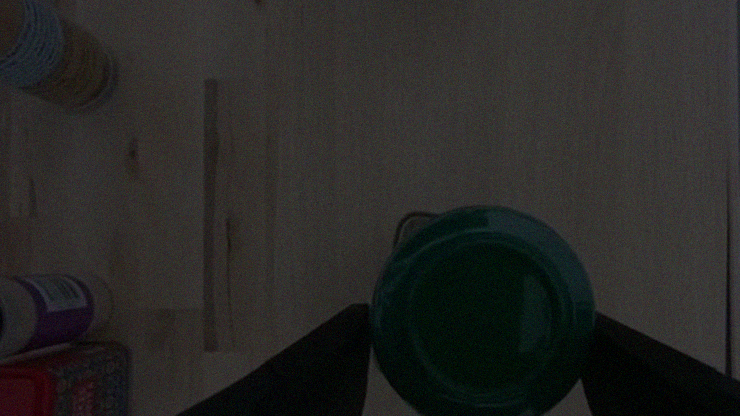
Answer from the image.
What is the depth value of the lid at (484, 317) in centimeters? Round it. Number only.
9
